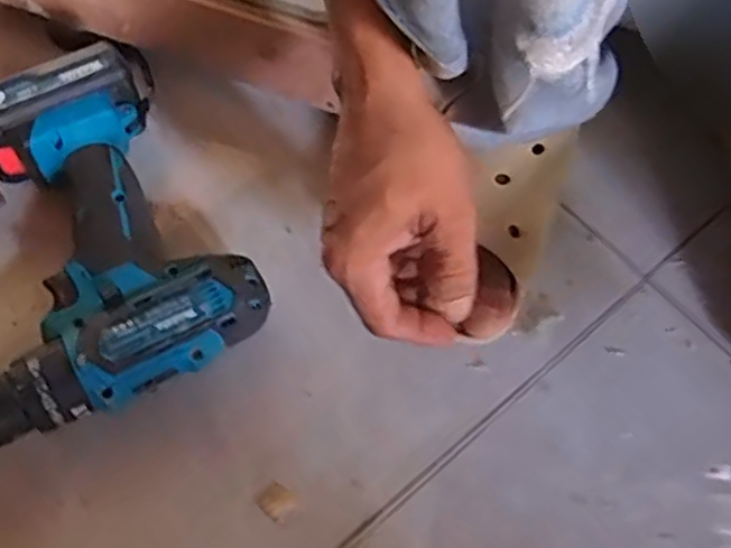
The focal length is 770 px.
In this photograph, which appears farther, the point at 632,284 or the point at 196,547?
the point at 632,284

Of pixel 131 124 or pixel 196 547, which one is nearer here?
pixel 196 547

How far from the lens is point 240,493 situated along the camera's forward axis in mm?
432

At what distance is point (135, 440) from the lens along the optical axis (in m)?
0.44

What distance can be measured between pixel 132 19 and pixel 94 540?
33.7 centimetres

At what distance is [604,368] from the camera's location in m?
0.48

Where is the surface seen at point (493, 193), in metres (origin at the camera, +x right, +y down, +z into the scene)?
(0.075, -0.048, 0.460)

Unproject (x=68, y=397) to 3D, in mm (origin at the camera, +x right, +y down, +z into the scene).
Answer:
(-162, 67, 409)

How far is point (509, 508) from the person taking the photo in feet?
1.44

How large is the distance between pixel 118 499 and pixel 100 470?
20 mm

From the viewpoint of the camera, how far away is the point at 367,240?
35.1 centimetres

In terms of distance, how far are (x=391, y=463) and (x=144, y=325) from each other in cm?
16.2

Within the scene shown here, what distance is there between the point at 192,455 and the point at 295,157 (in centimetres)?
22.0

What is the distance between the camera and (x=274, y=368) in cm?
46.3

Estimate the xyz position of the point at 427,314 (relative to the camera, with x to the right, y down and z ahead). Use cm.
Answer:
(3.1, 2.1, 39.8)

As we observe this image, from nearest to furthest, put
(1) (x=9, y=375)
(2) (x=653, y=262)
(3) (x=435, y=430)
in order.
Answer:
1. (1) (x=9, y=375)
2. (3) (x=435, y=430)
3. (2) (x=653, y=262)

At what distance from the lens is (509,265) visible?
466 mm

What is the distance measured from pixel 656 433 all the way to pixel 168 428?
0.29 m

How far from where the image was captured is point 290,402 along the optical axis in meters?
0.46

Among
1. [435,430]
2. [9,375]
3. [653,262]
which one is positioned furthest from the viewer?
[653,262]

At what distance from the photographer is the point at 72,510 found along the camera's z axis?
42.1cm

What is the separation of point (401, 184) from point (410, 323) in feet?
0.27
